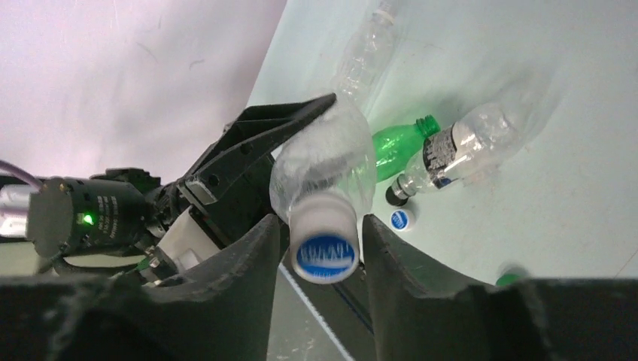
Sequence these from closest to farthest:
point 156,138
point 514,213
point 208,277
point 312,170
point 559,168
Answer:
point 208,277 < point 312,170 < point 559,168 < point 514,213 < point 156,138

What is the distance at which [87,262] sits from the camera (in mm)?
252

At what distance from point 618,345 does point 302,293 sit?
1.841 ft

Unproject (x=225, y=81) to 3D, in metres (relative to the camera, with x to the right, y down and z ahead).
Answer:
(-0.219, -0.225, 0.733)

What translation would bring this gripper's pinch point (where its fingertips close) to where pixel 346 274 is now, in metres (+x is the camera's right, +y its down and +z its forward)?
(0.011, 0.021, -0.014)

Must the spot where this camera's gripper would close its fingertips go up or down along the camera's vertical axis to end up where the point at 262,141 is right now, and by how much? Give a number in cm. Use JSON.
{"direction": "up", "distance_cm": 4.5}

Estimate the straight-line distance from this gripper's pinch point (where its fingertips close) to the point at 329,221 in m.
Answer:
0.02

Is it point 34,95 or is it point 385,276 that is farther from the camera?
point 34,95

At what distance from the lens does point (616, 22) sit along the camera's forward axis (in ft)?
0.99

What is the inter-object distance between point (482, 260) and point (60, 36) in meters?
0.72

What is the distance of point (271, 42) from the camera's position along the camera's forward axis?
694 millimetres

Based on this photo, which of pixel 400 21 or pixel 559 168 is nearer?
pixel 559 168

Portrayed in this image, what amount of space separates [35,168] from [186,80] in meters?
0.33

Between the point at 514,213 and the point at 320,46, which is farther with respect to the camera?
the point at 320,46

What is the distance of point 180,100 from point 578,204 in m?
0.70

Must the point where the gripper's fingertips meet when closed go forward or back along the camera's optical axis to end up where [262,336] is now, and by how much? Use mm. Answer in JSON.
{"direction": "back", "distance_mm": 36}

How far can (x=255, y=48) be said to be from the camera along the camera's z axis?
0.73 m

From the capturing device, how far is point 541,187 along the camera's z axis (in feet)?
1.09

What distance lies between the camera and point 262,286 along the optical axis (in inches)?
4.41

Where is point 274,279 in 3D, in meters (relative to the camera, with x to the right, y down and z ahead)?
(-0.020, 0.041, 0.134)

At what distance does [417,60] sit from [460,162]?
18.0 centimetres

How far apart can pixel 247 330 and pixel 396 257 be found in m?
0.05

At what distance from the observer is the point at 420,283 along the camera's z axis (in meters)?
0.07

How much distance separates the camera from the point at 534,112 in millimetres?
342

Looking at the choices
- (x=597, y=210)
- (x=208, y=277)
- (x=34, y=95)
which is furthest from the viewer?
(x=34, y=95)

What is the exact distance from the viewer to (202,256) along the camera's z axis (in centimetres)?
21.1

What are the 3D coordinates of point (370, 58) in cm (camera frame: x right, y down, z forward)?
(7.4, -18.6, 49.0)
